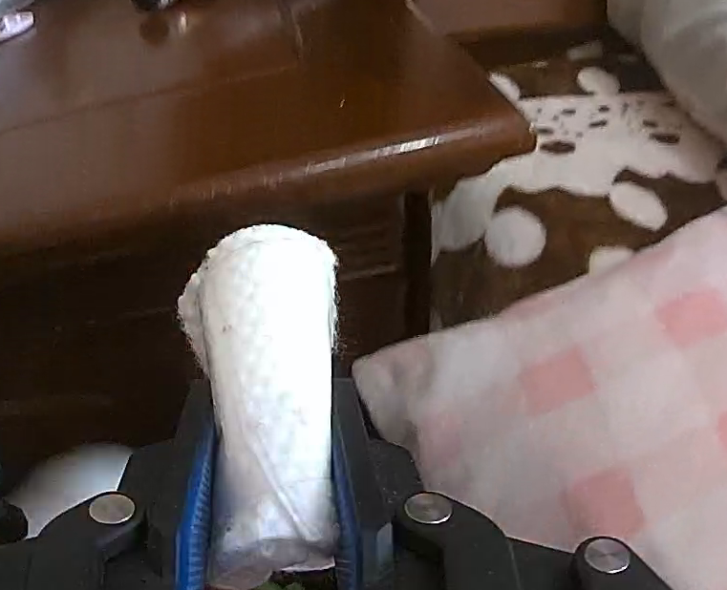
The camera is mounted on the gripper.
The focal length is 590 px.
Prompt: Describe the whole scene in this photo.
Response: A black gripper with blue pads is in the foreground, in front of a dark, glossy piece of wooden furniture. To the right are a soft pink and white checked item and brown and white patterned fabric, and a rolled white item is between the gripper's jaws.

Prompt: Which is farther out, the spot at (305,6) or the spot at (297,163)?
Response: spot at (305,6)

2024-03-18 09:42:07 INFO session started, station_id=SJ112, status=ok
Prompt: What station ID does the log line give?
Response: SJ112

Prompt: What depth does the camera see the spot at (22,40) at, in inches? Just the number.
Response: 11.8

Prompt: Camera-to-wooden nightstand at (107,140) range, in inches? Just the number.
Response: 7.3

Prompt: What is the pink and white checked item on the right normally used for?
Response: Resting your head or cushioning

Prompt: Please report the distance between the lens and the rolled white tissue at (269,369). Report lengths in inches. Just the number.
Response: 4.3

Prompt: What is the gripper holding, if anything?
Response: It is holding a rolled-up white item that looks like textured tissue or cloth.

